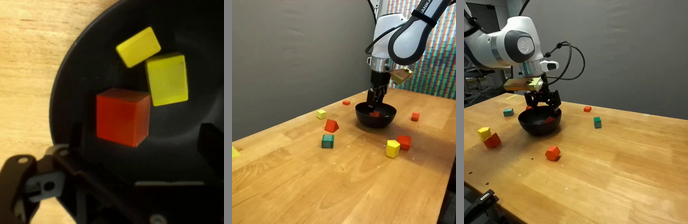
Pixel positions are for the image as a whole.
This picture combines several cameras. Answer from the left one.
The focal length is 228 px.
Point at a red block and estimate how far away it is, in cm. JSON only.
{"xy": [118, 118], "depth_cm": 16.8}
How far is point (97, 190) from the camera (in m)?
0.084
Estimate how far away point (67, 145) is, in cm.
12.6
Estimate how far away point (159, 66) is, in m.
0.164
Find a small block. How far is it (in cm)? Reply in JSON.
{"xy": [139, 46], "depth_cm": 16.1}
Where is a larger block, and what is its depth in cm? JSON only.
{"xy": [167, 81], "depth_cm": 16.8}
